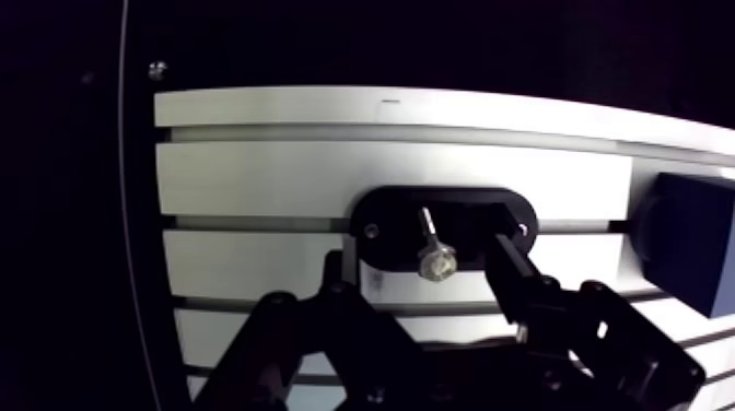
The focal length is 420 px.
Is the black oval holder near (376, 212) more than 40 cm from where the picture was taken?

no

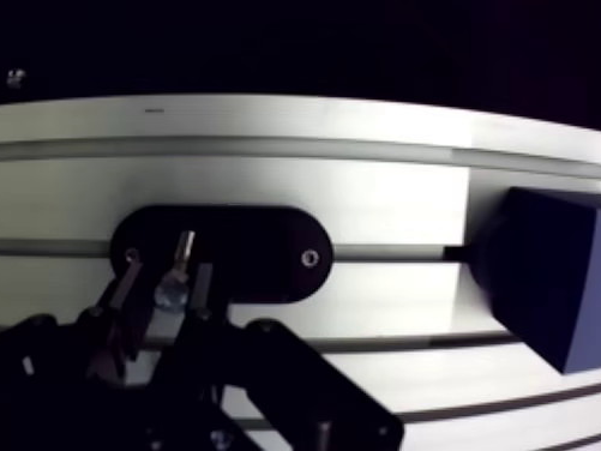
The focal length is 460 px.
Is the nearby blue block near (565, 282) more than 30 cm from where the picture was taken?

no

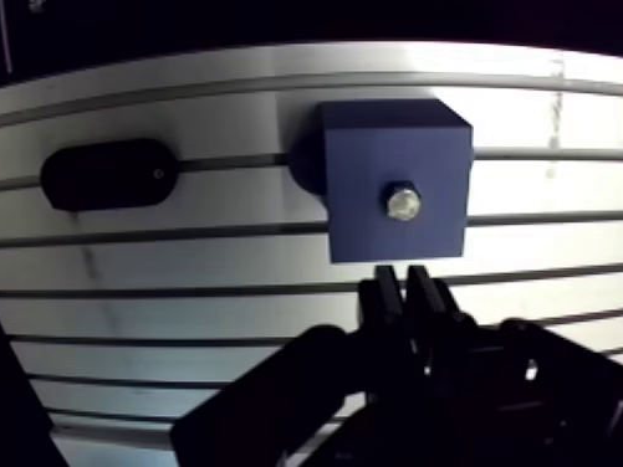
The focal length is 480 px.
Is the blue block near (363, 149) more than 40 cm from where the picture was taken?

no

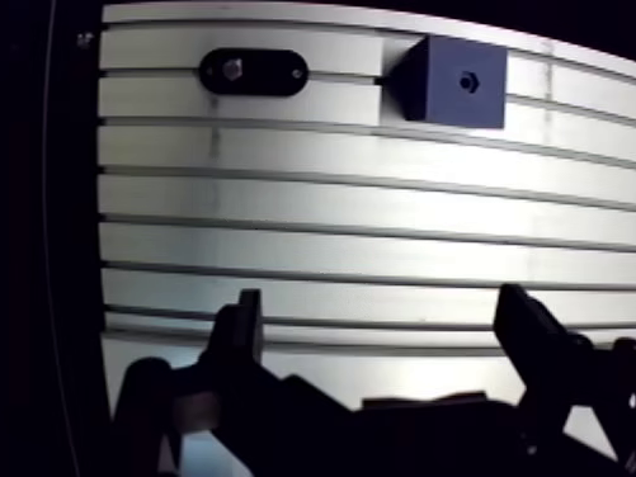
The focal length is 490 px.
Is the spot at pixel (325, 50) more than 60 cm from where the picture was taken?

no

